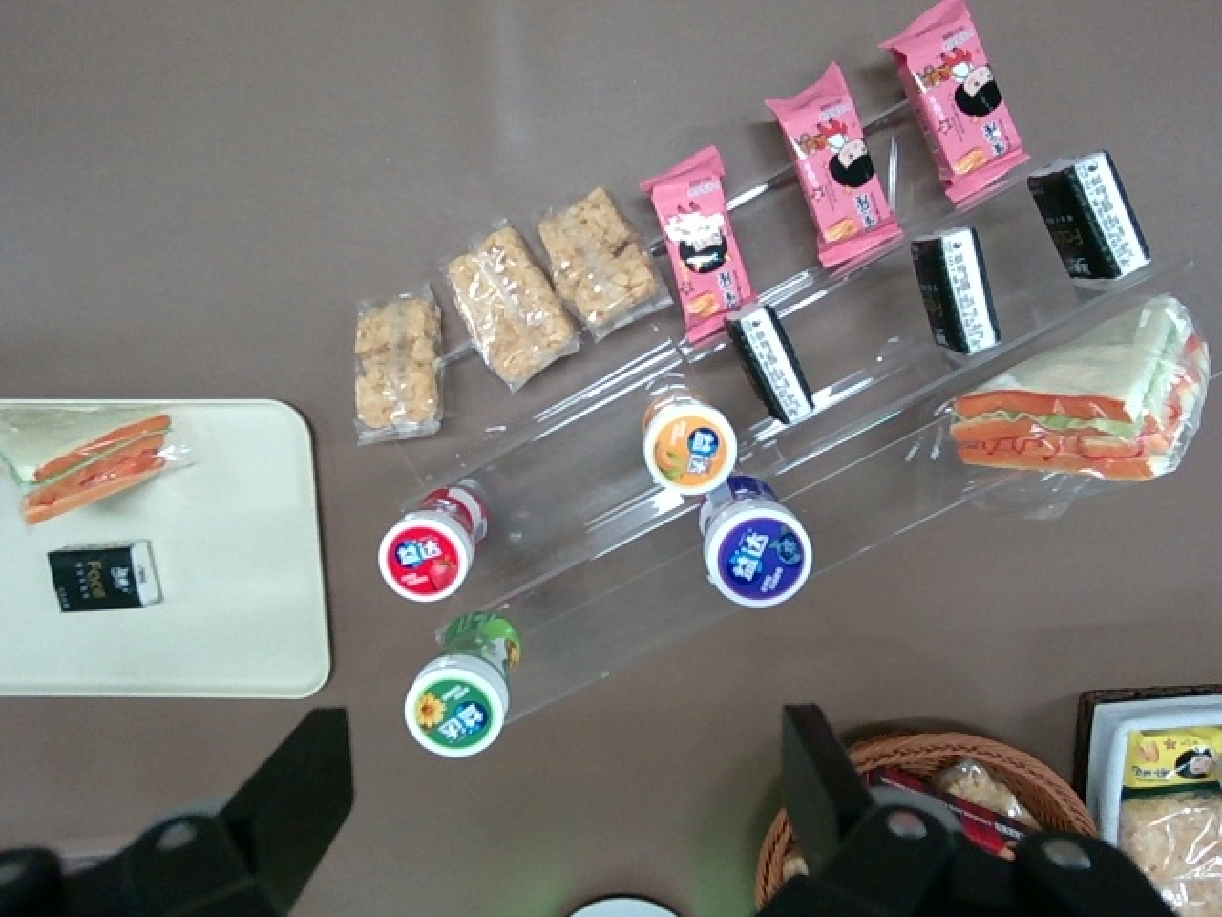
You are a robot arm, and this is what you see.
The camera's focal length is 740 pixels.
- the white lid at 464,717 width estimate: 5.5 cm
